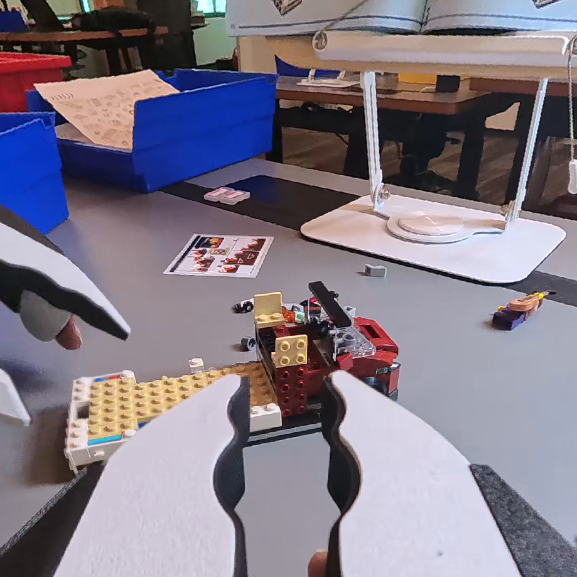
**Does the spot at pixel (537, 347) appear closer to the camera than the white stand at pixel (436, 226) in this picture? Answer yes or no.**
yes

